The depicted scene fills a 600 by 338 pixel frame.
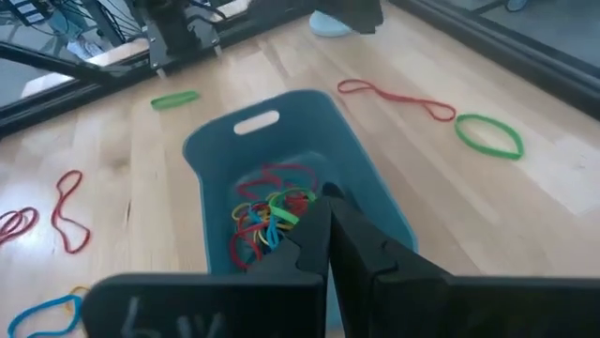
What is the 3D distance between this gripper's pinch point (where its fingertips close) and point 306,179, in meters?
0.210

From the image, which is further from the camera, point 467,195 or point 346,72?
point 346,72

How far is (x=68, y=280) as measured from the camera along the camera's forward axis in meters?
0.306

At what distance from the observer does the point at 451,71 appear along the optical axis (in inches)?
15.15

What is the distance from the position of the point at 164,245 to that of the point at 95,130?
0.280 metres

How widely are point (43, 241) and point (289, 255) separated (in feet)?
1.352

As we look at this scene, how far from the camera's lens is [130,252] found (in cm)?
31.3

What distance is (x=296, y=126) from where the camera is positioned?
1.041 feet

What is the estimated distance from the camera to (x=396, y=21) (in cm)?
49.0

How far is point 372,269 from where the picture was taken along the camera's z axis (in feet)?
0.209

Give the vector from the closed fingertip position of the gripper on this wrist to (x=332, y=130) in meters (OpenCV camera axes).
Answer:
(0.022, -0.056, 0.190)

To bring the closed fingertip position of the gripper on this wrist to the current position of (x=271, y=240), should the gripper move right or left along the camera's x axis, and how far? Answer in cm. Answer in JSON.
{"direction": "left", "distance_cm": 3.3}

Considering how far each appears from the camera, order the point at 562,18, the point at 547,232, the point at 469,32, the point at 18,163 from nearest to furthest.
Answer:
the point at 547,232 → the point at 469,32 → the point at 18,163 → the point at 562,18

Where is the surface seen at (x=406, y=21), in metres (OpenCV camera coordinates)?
(0.171, -0.237, 0.483)

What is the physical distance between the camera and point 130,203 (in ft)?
1.172

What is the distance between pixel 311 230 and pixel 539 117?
1.135ft

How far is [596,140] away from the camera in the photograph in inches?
11.11

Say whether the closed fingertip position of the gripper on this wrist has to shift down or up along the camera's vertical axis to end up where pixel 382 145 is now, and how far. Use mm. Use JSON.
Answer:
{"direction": "up", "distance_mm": 45}

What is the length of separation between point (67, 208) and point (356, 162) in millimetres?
360

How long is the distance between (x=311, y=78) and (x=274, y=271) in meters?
0.411

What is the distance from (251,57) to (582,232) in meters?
0.474

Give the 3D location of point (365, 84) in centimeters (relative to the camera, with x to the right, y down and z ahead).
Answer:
(8.8, -11.3, 40.6)

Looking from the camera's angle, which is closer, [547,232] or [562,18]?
[547,232]

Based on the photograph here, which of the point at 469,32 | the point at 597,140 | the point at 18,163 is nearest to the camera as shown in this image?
the point at 597,140

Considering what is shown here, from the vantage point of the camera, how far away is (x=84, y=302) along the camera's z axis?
3.4cm

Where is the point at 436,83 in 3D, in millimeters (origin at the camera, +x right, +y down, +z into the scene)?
(171, -108, 378)
